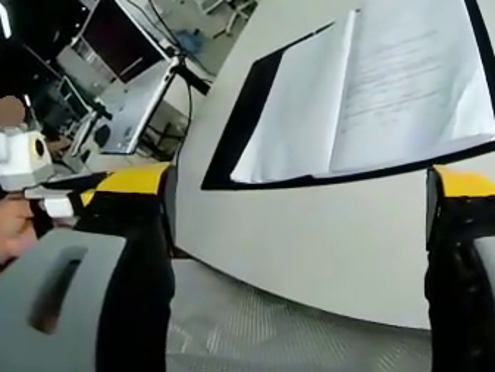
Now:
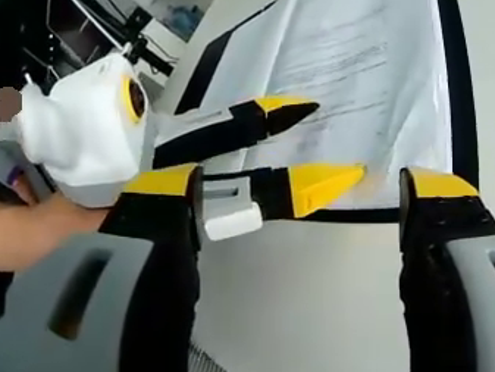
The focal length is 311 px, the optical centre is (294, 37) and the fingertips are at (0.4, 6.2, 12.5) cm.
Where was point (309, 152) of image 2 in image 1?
[391, 126]
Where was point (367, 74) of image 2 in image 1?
[428, 74]
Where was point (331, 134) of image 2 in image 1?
[405, 114]
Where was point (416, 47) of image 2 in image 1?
[461, 57]
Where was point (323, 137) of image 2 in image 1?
[400, 116]
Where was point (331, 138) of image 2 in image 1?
[406, 116]
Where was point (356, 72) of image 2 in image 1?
[418, 73]
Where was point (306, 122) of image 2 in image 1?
[385, 108]
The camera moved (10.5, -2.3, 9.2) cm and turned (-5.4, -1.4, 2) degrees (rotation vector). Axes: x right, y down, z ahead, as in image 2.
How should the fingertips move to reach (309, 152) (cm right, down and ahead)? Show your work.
Same point in image 1: (391, 126)
Lens distortion: too large to triangulate
Depth ≈ 21.9 cm
Right of the camera ≈ 1.1 cm
Down from the camera ≈ 8.5 cm
Offset = (right, down, depth) - fingertips = (1.1, 8.5, 21.9) - (0.4, 6.2, 12.5) = (0.7, 2.3, 9.4) cm
Between the fingers? no
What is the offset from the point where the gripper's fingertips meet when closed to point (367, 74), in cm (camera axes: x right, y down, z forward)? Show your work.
Same point in image 1: (428, 74)
Lens distortion: too large to triangulate
Depth ≈ 22.8 cm
Right of the camera = (x - centre x) × depth / focal length = (367 - 294) × 22.8 / 311 = 5.4 cm
Down from the camera = (y - centre y) × depth / focal length = (74 - 37) × 22.8 / 311 = 2.7 cm
Offset = (right, down, depth) - fingertips = (5.4, 2.7, 22.8) - (0.4, 6.2, 12.5) = (5.0, -3.5, 10.3) cm
Between the fingers? no
